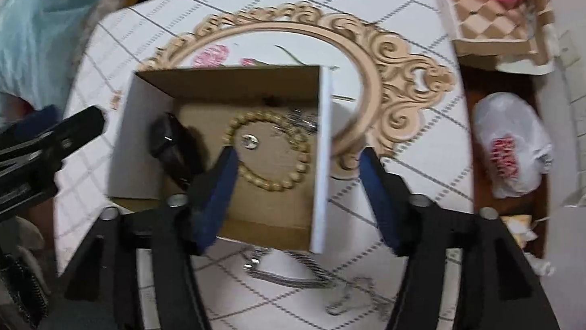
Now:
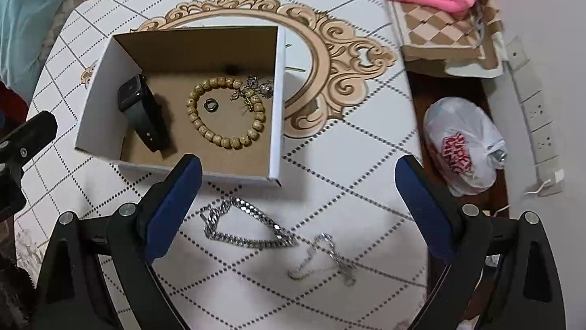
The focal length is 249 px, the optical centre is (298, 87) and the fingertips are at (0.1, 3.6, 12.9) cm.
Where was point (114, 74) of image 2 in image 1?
[143, 111]
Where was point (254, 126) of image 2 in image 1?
[297, 168]
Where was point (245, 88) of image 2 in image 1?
[286, 124]
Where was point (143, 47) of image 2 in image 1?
[173, 81]
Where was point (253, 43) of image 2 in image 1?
[294, 80]
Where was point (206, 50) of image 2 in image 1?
[241, 85]
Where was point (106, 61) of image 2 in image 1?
[133, 100]
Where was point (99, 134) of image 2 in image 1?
[132, 177]
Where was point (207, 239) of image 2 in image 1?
[249, 275]
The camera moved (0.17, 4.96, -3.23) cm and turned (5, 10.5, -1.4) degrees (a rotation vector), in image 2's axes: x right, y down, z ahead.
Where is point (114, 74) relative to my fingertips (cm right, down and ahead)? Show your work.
Same point in image 1: (143, 111)
Lens distortion: too large to triangulate
Estimated depth ≈ 20.3 cm
Right of the camera ≈ -18.7 cm
Down from the camera ≈ -1.4 cm
Offset = (right, down, depth) - fingertips = (-18.7, -1.4, 20.3) - (0.1, 3.6, 12.9) = (-18.8, -5.0, 7.4) cm
Would closing now pinch that exact spot? no
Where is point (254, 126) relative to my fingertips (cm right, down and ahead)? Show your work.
Same point in image 1: (297, 168)
Lens distortion: small
With the camera's turn undone = (297, 168) rotated by (-5, -10.5, 1.4) degrees = (248, 194)
Parallax in y = 194 - 126 = 68 px
Pixels from centre = 194 - 87 = 107 px
Depth = (focal length · move down - pixels from centre · move ahead) / parallax = (249 · 4.96 - 107 · (-3.23)) / 68 = (1235.04 - (-345.61)) / 68 = 1580.65 / 68 = 23.2 cm
Right of the camera = (x - centre x) · depth / focal length = (254 - 298) · 23.2 / 249 = -4.1 cm
Down from the camera = (y - centre y) · depth / focal length = (126 - 87) · 23.2 / 249 = 3.6 cm
Offset = (right, down, depth) - fingertips = (-4.1, 3.6, 23.2) - (0.1, 3.6, 12.9) = (-4.2, 0.0, 10.3) cm
Would closing now pinch that exact spot? no
